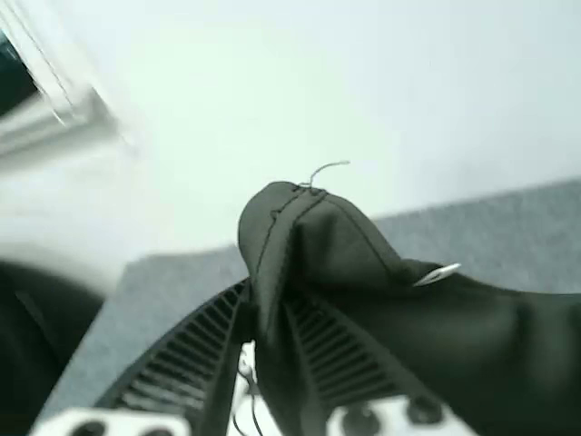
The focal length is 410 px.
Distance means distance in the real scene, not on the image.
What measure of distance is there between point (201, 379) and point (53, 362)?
594 mm

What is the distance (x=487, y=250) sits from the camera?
456 millimetres

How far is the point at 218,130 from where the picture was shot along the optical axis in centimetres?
50.9

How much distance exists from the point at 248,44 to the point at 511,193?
36.3cm

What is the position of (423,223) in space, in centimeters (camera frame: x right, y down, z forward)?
(17.2, 0.5, 52.6)

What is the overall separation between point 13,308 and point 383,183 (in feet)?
1.700

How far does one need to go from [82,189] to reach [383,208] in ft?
1.405

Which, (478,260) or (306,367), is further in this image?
(478,260)

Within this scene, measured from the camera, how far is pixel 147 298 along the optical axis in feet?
2.025

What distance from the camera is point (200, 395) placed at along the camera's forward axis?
8.4cm

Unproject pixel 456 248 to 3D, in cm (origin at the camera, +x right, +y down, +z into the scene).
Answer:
(19.3, 3.3, 47.5)

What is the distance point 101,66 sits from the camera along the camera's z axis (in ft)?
1.543

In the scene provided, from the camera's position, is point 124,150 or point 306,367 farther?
point 124,150

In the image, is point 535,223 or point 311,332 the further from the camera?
point 535,223

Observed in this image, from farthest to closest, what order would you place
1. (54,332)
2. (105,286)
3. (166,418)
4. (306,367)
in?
(105,286) > (54,332) > (306,367) > (166,418)

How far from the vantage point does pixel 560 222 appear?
45.0cm

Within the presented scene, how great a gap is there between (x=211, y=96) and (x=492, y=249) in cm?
36.3

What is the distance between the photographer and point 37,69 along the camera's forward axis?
462 millimetres

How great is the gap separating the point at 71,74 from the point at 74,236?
278 mm

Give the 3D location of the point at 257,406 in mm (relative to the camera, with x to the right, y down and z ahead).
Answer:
(-30, 175, 386)

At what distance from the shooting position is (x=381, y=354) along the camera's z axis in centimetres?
9.4

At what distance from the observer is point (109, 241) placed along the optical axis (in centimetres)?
65.4

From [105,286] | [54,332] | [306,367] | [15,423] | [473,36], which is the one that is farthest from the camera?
[105,286]
